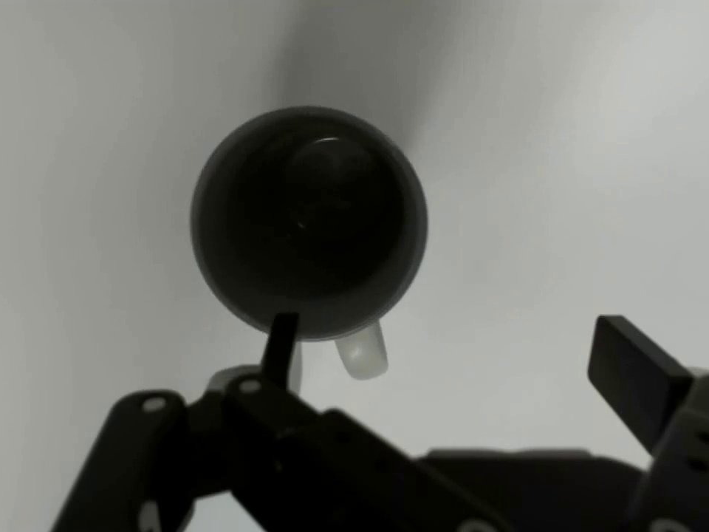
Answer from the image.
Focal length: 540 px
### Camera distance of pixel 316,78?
around 296 mm

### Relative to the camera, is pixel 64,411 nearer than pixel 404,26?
no

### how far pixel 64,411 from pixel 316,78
around 273 mm

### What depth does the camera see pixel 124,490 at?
around 85 mm

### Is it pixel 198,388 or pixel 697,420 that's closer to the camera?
pixel 697,420

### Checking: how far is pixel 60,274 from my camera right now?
around 334 mm

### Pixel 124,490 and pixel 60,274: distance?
around 290 mm

